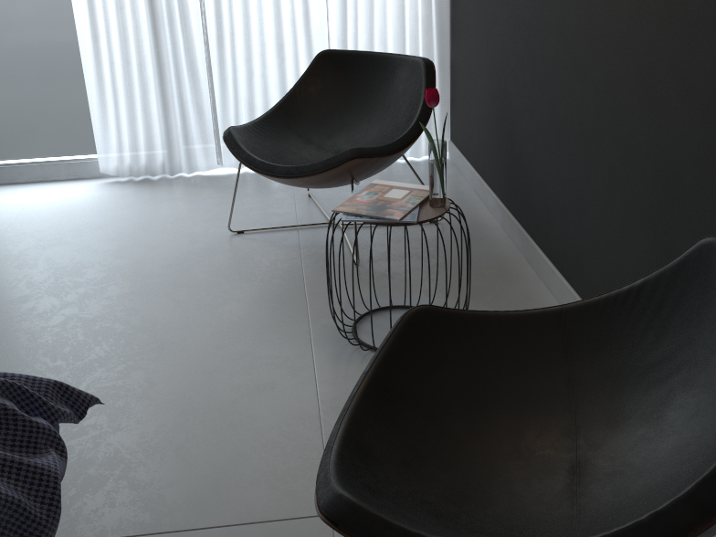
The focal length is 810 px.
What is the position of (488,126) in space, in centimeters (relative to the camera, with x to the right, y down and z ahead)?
(57, -62, 350)

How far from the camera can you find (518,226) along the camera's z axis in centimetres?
315

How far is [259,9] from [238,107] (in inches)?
19.8

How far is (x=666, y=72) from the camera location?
1872mm

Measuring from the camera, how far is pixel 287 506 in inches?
74.7

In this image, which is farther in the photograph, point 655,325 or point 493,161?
point 493,161

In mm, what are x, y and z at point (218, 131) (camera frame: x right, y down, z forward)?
(-721, -707, 4145)

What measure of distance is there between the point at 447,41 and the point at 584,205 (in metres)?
1.90

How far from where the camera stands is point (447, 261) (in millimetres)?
3106

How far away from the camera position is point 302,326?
2.68 m

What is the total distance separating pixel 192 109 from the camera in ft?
13.4

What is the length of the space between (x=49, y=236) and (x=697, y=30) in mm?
2765

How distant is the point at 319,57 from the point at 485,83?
2.45ft

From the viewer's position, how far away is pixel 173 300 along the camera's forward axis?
114 inches

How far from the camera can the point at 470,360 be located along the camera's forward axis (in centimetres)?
174

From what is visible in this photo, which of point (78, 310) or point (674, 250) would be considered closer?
point (674, 250)

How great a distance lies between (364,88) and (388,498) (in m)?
2.45

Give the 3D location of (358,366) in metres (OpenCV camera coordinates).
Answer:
(0.00, 0.29, 2.44)

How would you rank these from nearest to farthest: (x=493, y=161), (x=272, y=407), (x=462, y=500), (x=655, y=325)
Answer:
1. (x=462, y=500)
2. (x=655, y=325)
3. (x=272, y=407)
4. (x=493, y=161)

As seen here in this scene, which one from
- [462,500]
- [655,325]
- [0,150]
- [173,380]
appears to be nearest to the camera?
[462,500]

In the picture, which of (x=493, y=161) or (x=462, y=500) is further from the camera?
(x=493, y=161)

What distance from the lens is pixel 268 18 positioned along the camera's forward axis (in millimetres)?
3972

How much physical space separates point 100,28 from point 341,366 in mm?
2379
